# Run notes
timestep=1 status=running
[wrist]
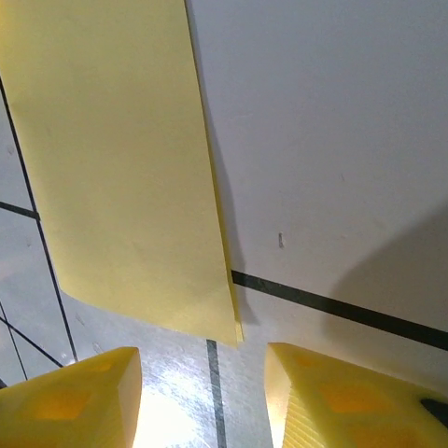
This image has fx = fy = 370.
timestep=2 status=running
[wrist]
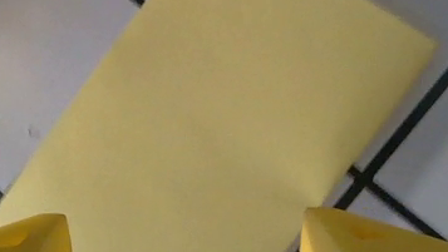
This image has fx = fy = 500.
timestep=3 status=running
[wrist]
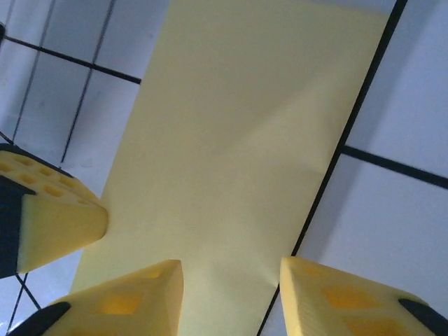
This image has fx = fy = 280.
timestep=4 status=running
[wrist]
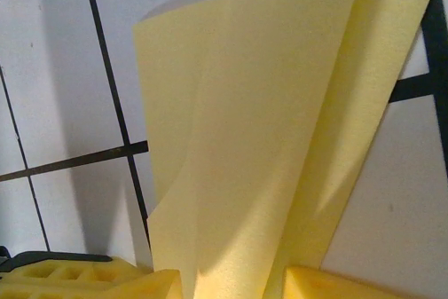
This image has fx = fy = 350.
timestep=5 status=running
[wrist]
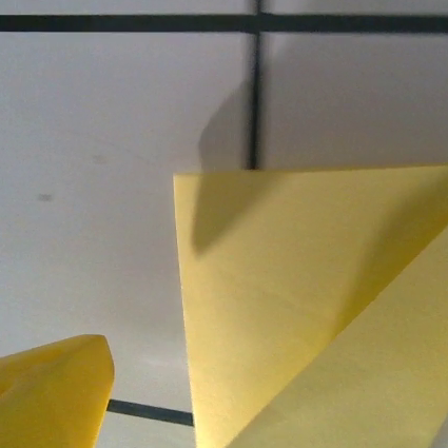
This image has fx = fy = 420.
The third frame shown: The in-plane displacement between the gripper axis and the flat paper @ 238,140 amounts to 0.5 centimeters to the right and 2.3 centimeters up.
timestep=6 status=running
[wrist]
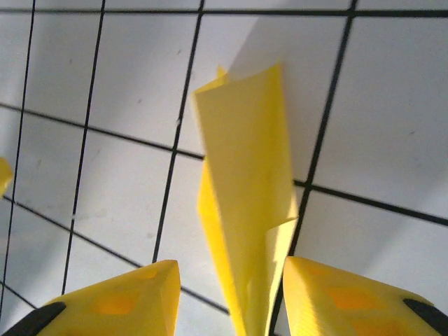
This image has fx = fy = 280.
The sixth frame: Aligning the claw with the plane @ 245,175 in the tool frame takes 0.9 centimeters to the right and 0.7 centimeters up.
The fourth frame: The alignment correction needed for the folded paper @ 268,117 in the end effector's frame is 0.8 centimeters to the right and 4.4 centimeters up.
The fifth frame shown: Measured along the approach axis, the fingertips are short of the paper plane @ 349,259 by 1.0 centimeters.
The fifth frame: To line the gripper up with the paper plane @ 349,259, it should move 1.3 centimeters to the right and 1.8 centimeters up.
